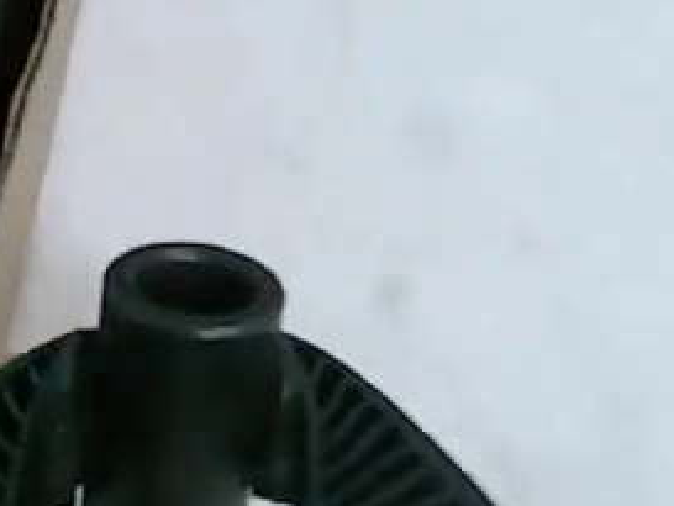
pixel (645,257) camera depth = 7.6 inches.
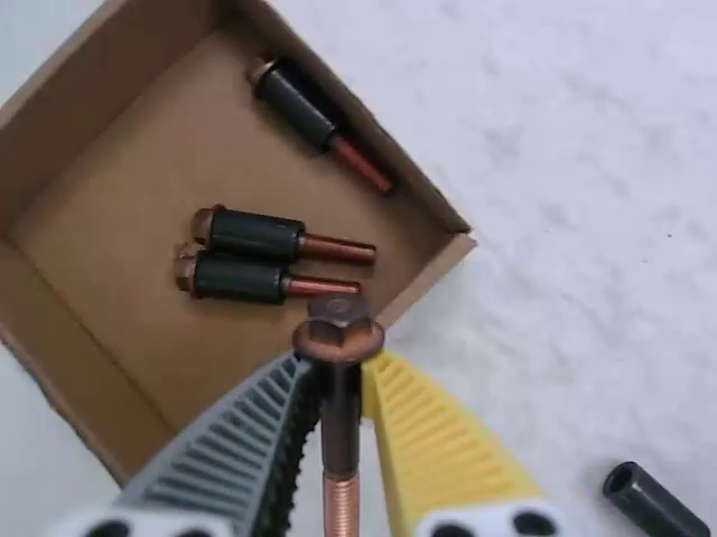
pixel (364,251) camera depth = 8.1 inches.
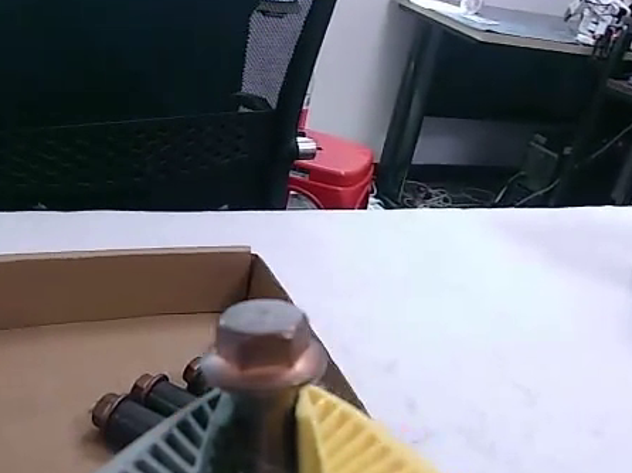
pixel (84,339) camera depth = 12.6 inches.
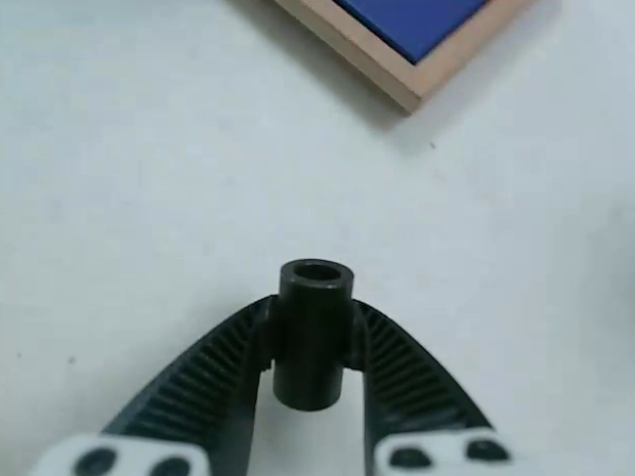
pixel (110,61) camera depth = 7.8 inches.
